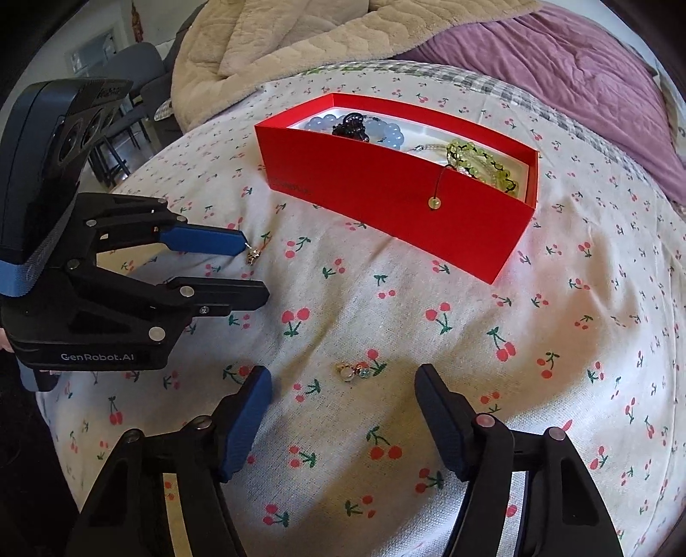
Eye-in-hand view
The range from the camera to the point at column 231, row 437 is seven centimetres.
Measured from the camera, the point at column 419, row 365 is eleven centimetres away.
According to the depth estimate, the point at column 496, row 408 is ten centimetres from the camera.
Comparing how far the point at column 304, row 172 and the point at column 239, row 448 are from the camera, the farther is the point at column 304, row 172.
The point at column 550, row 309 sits twelve centimetres from the camera.
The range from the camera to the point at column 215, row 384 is eleven centimetres.
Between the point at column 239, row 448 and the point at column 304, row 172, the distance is sixteen centimetres.
